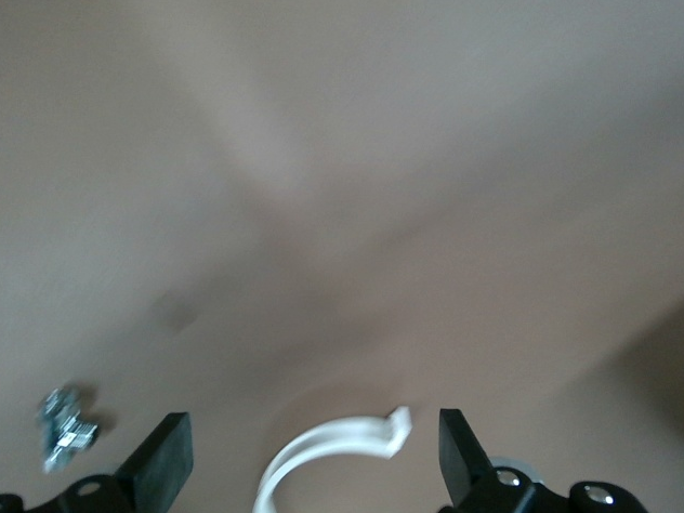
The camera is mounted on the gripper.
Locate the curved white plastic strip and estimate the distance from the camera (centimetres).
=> column 330, row 449, 32 centimeters
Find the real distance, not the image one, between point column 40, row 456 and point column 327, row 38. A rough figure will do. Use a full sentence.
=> A straight line from point column 40, row 456 to point column 327, row 38 would be 39 centimeters long.
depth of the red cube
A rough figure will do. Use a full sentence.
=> This image doesn't seem to have a red cube in it.
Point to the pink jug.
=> No pink jug in view, so I can't say.
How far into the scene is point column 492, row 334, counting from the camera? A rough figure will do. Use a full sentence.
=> Along the camera's viewing axis, point column 492, row 334 is 32 centimeters out.
